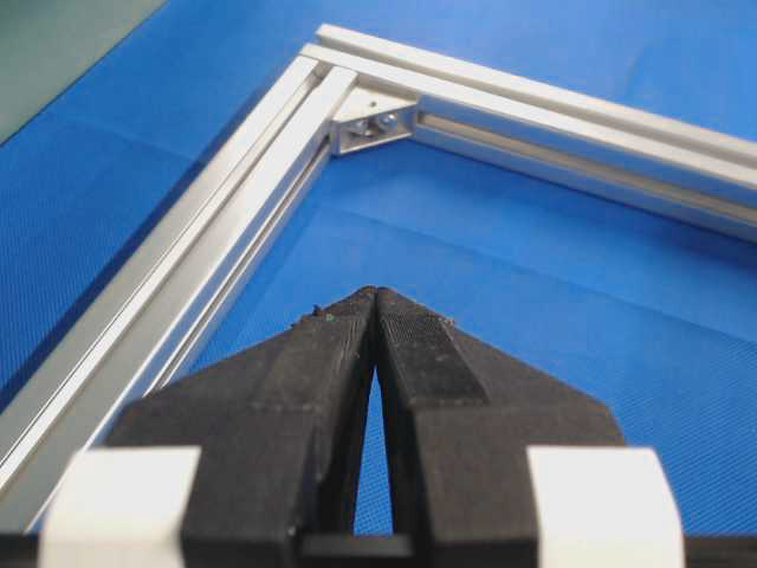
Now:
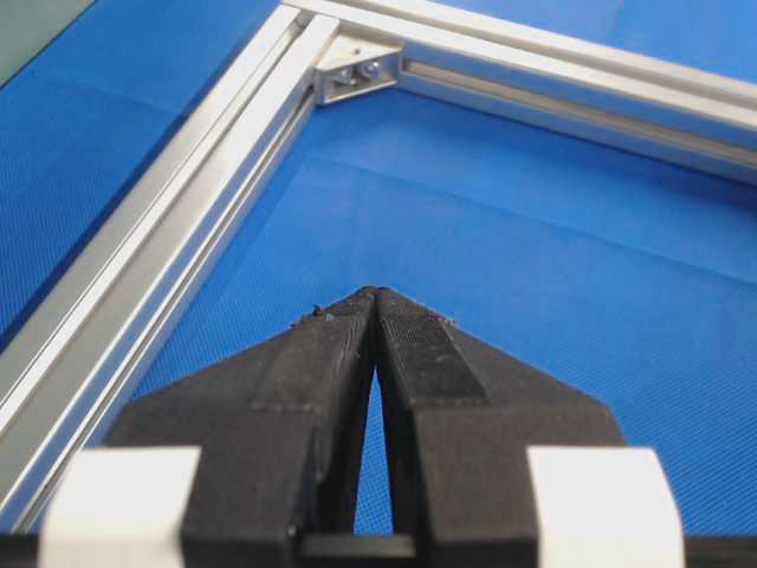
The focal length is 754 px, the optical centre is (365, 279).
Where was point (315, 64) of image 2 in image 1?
[331, 115]
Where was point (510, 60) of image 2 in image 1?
[522, 118]
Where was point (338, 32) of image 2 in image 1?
[355, 84]
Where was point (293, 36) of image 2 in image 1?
[311, 86]
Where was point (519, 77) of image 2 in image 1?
[531, 134]
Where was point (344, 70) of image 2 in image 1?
[360, 122]
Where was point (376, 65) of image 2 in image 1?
[392, 118]
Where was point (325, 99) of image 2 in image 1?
[341, 150]
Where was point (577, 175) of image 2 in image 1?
[586, 231]
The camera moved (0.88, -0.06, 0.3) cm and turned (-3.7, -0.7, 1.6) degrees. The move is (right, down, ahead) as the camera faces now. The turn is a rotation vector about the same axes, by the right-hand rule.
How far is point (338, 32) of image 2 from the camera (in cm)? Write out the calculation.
Same point in image 1: (355, 84)
Lens distortion: small
Without the rotation = (355, 84) rotated by (3.7, 0.7, -1.6) degrees = (358, 31)
Disparity in x = 358 - 338 = 20 px
Pixels from centre = 358 - 365 = -7 px
Depth = (focal length * move right - pixels from centre * move ahead) / disparity = (754 * 0.88 - (-7) * 0.3) / 20 = (663.52 - (-2.1)) / 20 = 665.62 / 20 = 33.3 cm
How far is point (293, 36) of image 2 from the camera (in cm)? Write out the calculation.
Same point in image 1: (311, 86)
Lens distortion: small
Without the rotation = (311, 86) rotated by (3.7, 0.7, -1.6) degrees = (313, 35)
Disparity in x = 313 - 293 = 20 px
Pixels from centre = 313 - 365 = -52 px
Depth = (focal length * move right - pixels from centre * move ahead) / disparity = (754 * 0.88 - (-52) * 0.3) / 20 = (663.52 - (-15.6)) / 20 = 679.12 / 20 = 34.0 cm
